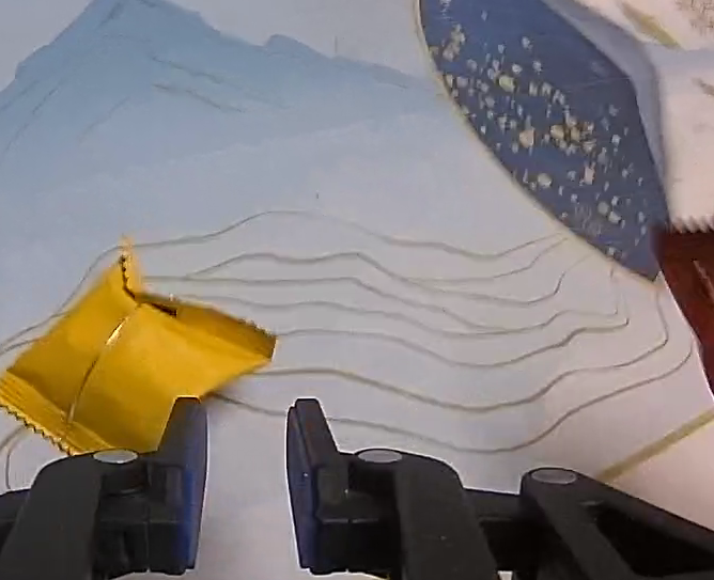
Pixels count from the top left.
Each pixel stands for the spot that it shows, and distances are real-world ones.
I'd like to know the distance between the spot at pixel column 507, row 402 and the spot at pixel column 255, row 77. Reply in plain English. ~14.2 centimetres
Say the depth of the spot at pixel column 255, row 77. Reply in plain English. It's roughly 27.9 centimetres from the lens.
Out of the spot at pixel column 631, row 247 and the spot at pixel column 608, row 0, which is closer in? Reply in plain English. The spot at pixel column 631, row 247, by the look of it.
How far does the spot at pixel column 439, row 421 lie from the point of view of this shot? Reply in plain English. Around 23.4 centimetres.
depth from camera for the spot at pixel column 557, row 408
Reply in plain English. I'd say 24.8 centimetres.
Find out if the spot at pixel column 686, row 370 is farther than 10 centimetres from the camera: Yes
